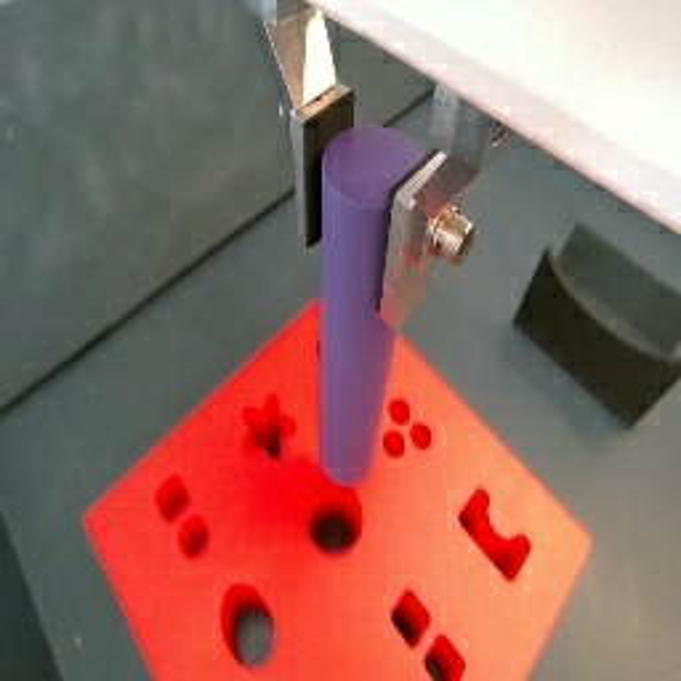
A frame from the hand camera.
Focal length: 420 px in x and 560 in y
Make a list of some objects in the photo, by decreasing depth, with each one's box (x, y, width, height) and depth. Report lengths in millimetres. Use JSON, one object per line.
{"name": "black curved block", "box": [513, 226, 168, 197], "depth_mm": 400}
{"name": "red board with holes", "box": [85, 306, 506, 375], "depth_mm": 252}

